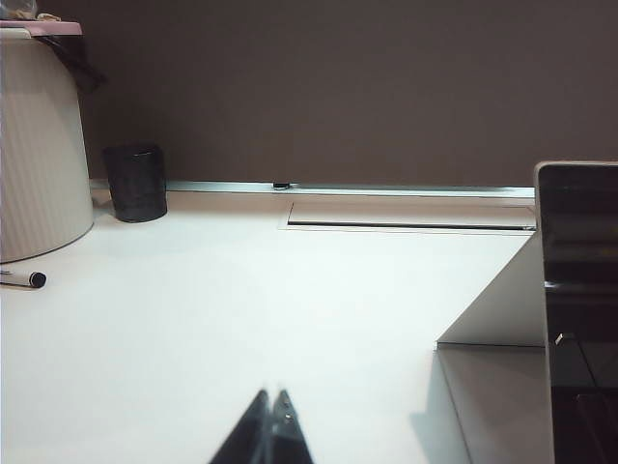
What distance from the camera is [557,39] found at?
621mm

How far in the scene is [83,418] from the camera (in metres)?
0.315

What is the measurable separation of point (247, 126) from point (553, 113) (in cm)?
47.1

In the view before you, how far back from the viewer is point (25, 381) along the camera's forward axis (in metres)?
0.348

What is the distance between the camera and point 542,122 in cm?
67.4

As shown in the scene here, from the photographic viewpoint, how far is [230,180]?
749 millimetres

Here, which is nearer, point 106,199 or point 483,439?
point 483,439

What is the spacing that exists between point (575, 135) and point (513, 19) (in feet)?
0.672

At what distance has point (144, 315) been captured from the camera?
431 millimetres

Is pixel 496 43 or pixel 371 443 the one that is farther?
pixel 496 43

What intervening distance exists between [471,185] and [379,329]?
16.13 inches

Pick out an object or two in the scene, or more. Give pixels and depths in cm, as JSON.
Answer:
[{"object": "ribbed white container", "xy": [39, 146], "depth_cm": 50.1}, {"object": "dark cup", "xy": [135, 183], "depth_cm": 62.2}]

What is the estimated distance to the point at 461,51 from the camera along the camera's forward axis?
637 mm

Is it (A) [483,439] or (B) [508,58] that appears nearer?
(A) [483,439]

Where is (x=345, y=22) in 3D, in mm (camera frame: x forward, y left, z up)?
(629, -40, 300)

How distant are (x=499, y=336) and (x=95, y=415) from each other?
0.315 m

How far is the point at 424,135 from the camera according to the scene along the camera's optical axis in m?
0.693

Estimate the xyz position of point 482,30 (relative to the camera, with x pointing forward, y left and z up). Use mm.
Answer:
(622, -233, 286)
